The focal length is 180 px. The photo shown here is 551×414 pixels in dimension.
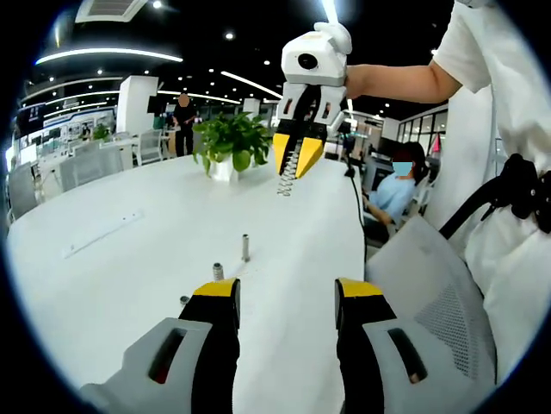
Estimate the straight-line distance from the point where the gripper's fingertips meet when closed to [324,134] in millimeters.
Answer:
159

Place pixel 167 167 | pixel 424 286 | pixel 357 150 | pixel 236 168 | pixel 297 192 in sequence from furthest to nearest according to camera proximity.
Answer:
pixel 357 150, pixel 167 167, pixel 297 192, pixel 236 168, pixel 424 286

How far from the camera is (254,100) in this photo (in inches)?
212.85

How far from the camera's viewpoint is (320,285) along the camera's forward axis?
11.83 inches

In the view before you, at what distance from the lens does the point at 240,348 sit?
17.2cm

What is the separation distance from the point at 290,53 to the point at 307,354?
1.191 ft

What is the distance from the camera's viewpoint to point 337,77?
170 mm

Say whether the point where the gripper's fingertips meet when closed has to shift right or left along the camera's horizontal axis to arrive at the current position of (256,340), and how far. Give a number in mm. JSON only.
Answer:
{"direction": "left", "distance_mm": 40}

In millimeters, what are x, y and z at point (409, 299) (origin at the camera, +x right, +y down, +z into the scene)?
(201, 157, 212)

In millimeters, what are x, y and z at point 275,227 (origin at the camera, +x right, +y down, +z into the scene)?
(-24, 64, 468)

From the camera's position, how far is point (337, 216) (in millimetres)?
577

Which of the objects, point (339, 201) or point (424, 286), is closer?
point (424, 286)

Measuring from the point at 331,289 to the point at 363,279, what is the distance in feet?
0.274

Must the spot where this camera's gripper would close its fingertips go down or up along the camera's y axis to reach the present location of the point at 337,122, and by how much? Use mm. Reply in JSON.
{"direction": "up", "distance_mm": 151}

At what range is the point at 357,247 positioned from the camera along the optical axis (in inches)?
16.88

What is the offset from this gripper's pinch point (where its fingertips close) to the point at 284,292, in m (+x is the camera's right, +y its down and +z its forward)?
(-0.003, 0.091, 0.162)

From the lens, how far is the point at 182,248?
1.076 feet

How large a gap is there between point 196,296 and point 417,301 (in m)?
0.297

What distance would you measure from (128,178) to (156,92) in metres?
5.492

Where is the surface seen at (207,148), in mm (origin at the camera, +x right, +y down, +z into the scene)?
(-311, -217, 678)

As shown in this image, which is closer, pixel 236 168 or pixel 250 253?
pixel 250 253

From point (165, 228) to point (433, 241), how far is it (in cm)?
56.1

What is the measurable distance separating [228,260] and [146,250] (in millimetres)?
183

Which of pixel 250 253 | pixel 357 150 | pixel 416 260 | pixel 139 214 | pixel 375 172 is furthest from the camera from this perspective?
pixel 357 150

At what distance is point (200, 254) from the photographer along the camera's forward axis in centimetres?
32.7

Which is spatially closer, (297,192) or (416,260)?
(416,260)

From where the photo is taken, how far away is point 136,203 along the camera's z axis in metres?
0.452
